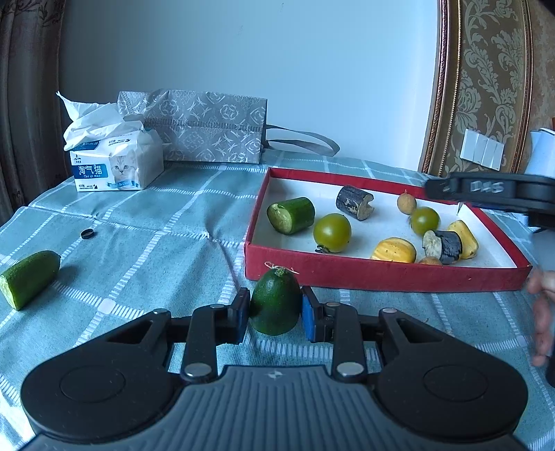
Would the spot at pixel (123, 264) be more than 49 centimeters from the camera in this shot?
No.

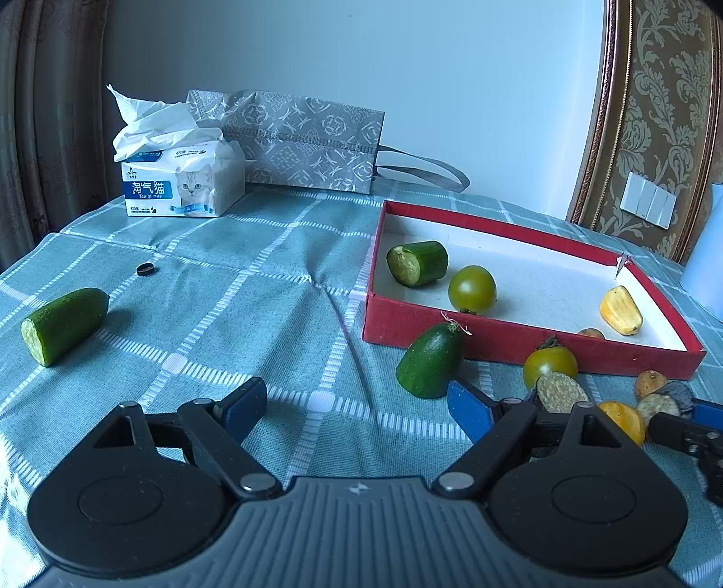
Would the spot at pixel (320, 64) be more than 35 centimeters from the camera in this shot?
Yes.

